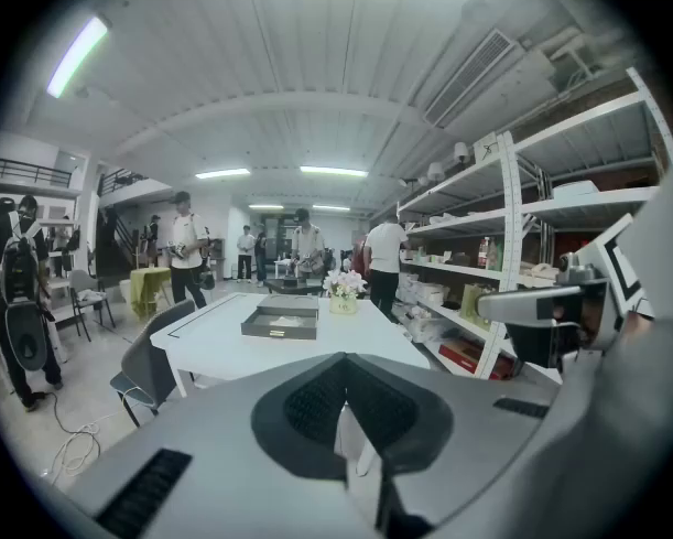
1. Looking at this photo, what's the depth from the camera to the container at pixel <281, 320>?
Its depth is about 22.4in.
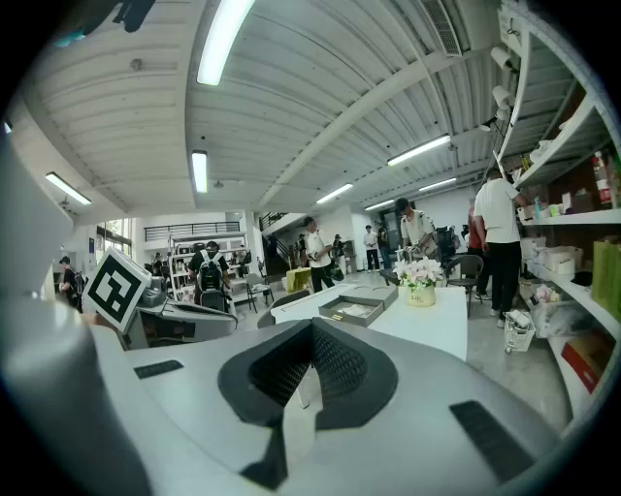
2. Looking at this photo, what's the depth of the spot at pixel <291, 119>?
Its depth is about 63.8in.
